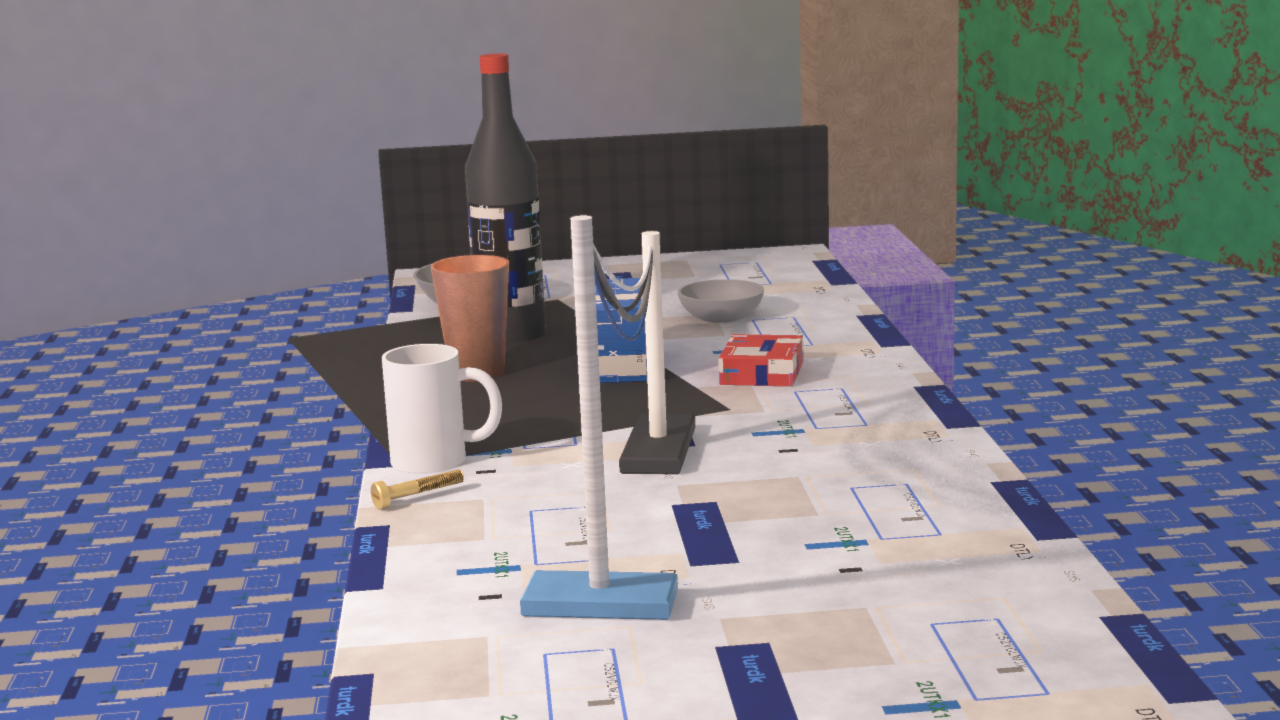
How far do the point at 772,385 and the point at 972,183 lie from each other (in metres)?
4.007

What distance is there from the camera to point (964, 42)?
550.0cm

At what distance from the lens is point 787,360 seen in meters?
1.718

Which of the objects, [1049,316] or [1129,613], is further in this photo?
[1049,316]

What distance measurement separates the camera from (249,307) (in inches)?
187.64

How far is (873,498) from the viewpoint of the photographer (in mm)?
1436

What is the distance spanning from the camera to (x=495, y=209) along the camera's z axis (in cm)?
186.7

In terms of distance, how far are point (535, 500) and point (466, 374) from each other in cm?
13.9

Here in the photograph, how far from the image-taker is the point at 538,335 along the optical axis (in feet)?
6.308

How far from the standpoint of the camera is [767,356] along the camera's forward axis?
1728mm

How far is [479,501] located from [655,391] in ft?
0.612

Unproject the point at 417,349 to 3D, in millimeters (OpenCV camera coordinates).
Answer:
(-195, -9, 1566)

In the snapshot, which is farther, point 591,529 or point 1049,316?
point 1049,316

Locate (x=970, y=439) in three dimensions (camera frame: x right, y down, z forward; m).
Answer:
(0.289, 0.069, 1.561)

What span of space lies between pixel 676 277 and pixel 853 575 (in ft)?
2.980

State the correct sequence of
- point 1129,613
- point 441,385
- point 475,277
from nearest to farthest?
point 1129,613 < point 441,385 < point 475,277

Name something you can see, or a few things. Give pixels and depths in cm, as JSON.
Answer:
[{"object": "cup", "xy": [474, 309], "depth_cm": 175.2}, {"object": "bolt", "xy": [412, 487], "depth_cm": 146.2}]

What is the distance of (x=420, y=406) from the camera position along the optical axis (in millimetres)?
1516
